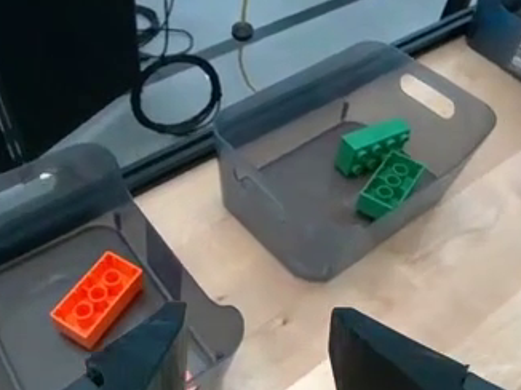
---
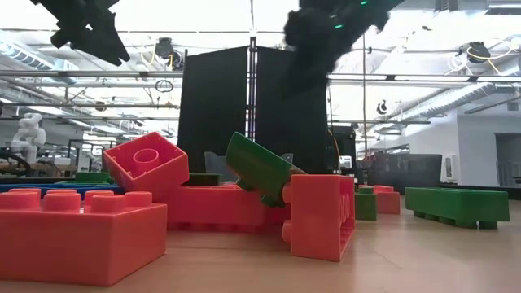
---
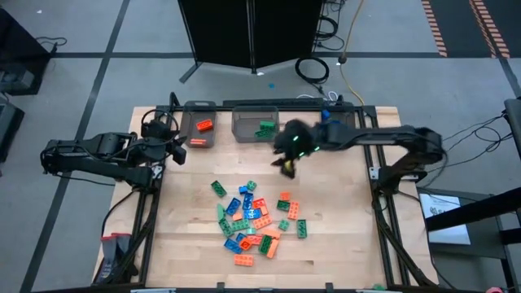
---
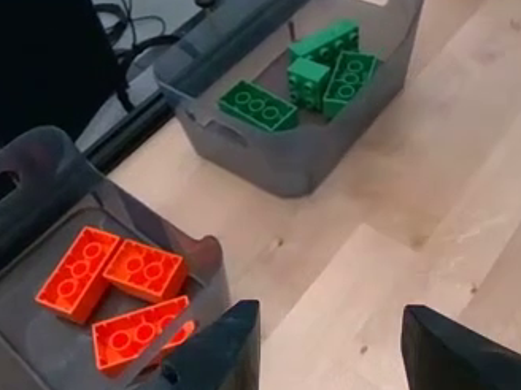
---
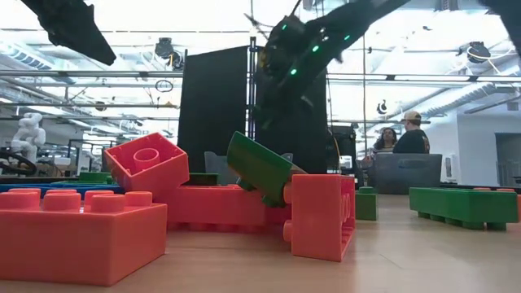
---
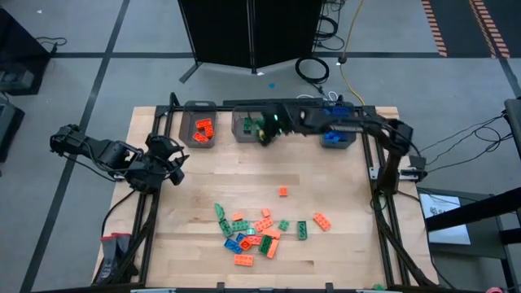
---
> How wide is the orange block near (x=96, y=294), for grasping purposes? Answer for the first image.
0.039 m.
